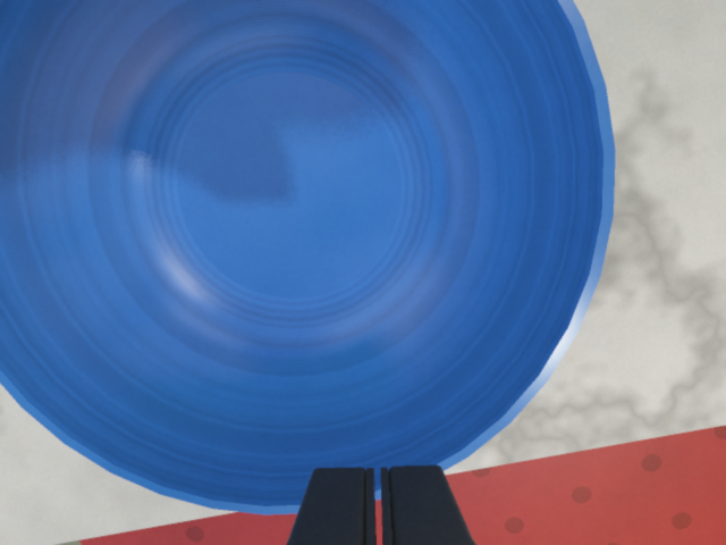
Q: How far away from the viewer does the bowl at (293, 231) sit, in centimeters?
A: 20.2 centimeters
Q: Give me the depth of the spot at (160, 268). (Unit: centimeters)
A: 20.2 centimeters
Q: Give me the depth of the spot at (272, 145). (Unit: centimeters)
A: 19.5 centimeters
